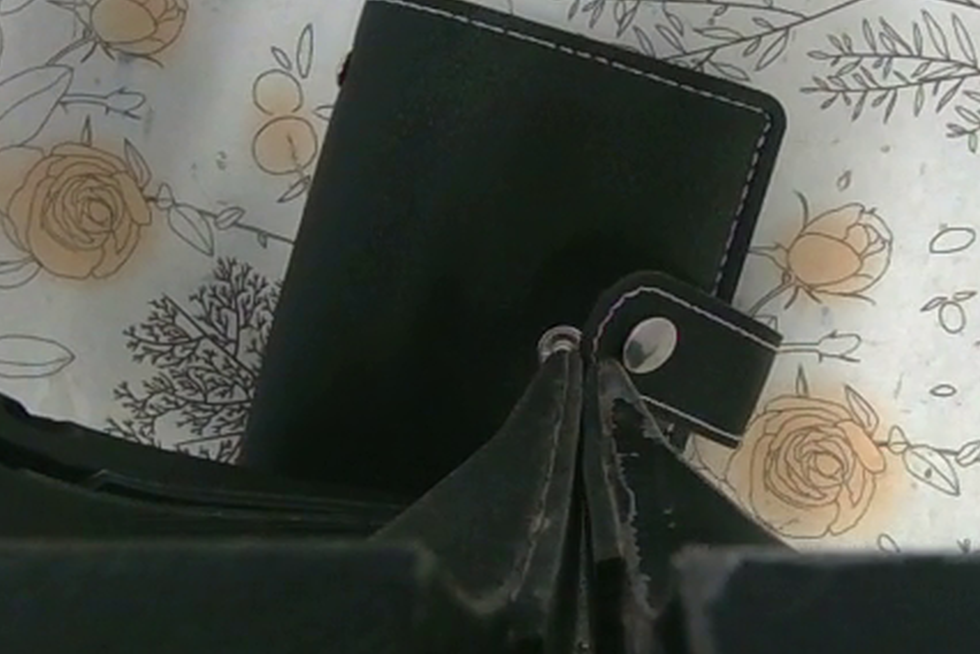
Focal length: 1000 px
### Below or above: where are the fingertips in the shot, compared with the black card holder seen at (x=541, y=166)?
below

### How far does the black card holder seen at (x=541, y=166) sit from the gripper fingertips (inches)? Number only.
1.6

